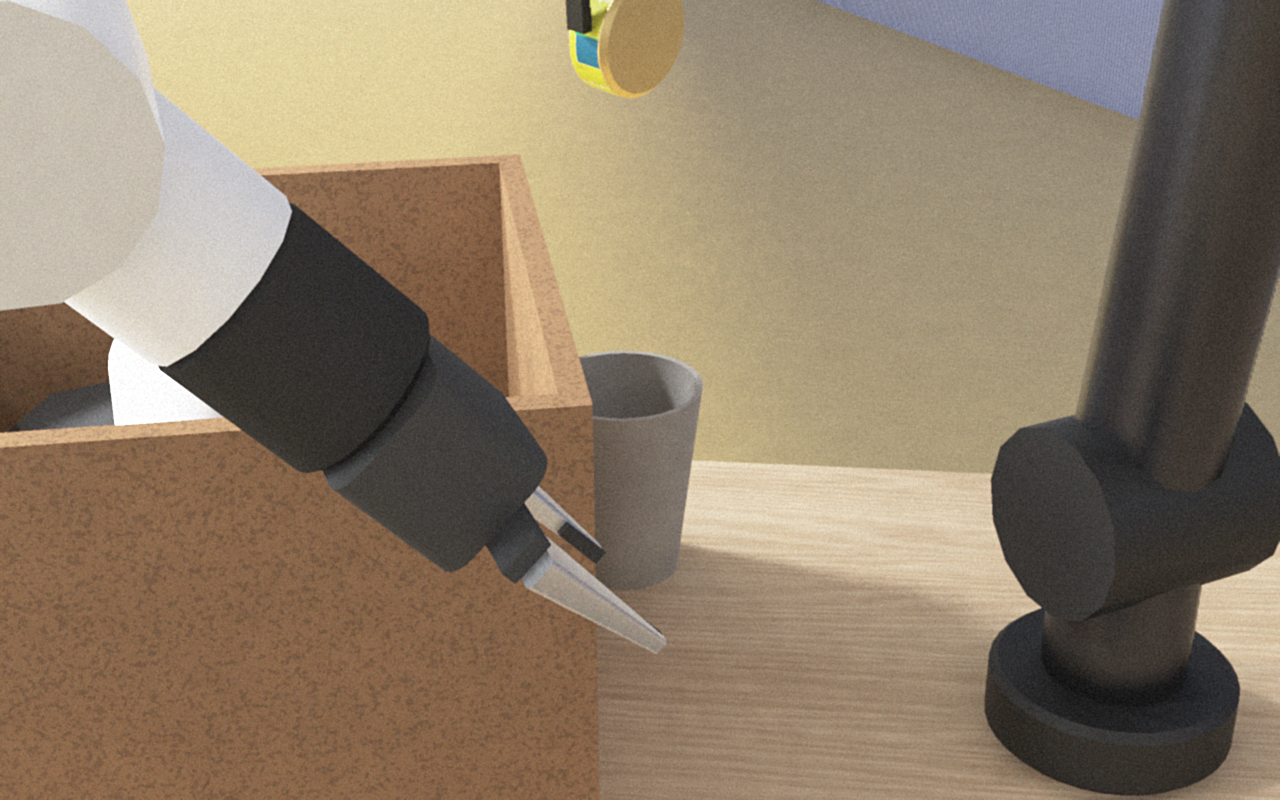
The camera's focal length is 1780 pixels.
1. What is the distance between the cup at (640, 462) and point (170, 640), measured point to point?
29.9 cm
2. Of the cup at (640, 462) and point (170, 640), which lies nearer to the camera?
Point (170, 640)
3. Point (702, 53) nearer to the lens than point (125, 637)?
No
